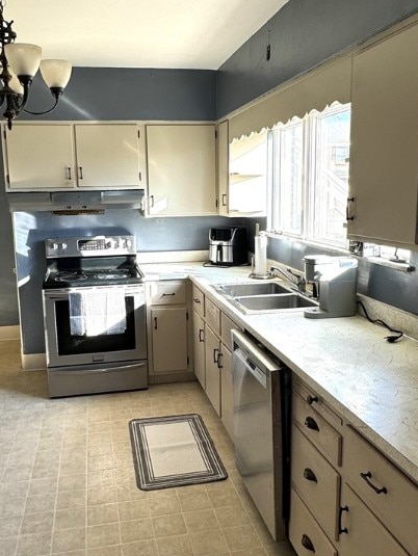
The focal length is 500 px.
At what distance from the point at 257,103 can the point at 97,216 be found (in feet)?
5.94

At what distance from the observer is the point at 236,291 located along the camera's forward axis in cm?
327

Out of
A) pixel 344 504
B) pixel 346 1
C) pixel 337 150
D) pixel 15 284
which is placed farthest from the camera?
pixel 15 284

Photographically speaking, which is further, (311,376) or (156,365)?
(156,365)

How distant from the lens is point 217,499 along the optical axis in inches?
99.7

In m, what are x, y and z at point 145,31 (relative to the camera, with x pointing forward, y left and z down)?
(3.10, 0.40, -1.54)

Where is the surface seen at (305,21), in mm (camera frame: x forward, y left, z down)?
(2480, -470, -1263)

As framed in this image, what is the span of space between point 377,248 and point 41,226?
2867 mm

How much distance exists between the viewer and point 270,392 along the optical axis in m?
1.97

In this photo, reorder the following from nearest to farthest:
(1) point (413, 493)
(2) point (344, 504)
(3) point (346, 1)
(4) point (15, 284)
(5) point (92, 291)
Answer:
(1) point (413, 493) < (2) point (344, 504) < (3) point (346, 1) < (5) point (92, 291) < (4) point (15, 284)

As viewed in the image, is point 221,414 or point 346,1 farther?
point 221,414

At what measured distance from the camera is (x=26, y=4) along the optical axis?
2546 millimetres

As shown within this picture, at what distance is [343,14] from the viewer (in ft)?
6.97

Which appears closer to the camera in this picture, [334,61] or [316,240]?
[334,61]

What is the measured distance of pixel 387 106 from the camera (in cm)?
174

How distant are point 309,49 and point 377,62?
2.47 ft

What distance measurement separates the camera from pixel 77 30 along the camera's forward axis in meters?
3.02

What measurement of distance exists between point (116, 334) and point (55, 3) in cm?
219

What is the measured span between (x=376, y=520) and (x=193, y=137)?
335 centimetres

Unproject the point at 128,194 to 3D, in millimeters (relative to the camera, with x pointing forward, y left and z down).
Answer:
(3993, 651, -671)

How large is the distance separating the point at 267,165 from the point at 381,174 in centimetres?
192

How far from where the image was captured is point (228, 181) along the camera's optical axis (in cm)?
386

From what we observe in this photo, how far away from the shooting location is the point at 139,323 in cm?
378
